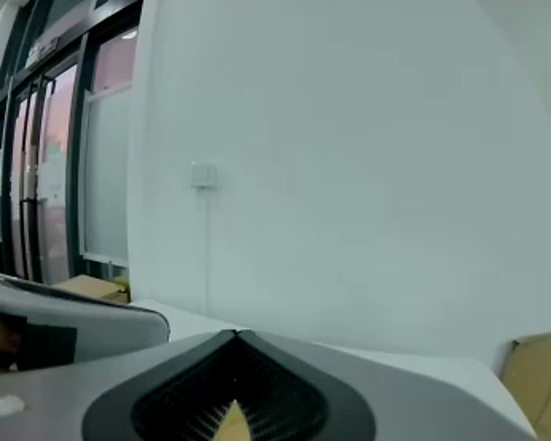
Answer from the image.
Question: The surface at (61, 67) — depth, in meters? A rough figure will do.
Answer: ~1.4 metres.

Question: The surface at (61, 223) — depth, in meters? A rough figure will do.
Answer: ~1.5 metres.

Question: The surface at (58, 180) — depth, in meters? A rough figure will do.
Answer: ~1.5 metres.

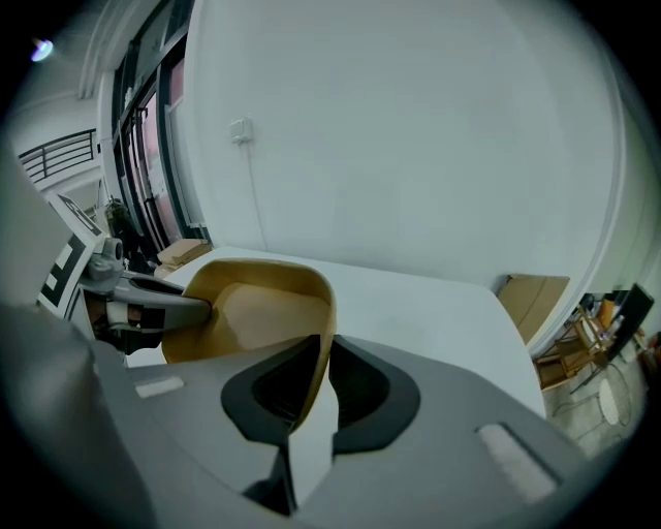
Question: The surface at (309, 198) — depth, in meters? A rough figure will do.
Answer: ~0.5 metres.

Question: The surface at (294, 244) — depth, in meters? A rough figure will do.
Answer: ~0.6 metres.

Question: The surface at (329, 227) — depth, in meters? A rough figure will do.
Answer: ~0.5 metres.

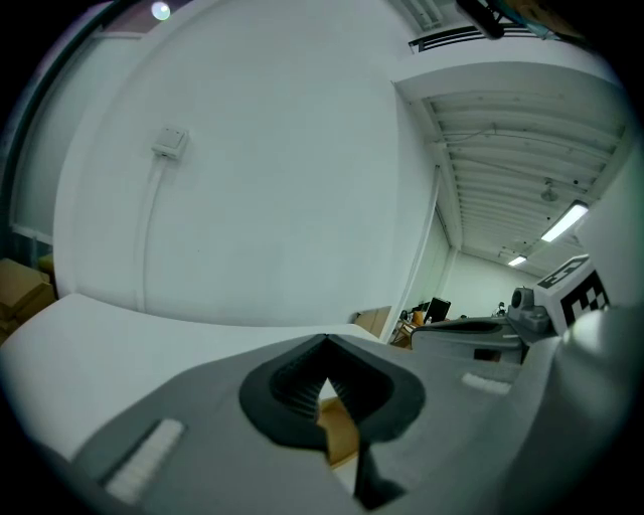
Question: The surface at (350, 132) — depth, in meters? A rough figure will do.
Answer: ~0.6 metres.

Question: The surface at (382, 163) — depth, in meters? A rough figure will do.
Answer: ~0.7 metres.

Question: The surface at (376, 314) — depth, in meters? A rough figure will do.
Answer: ~1.1 metres.

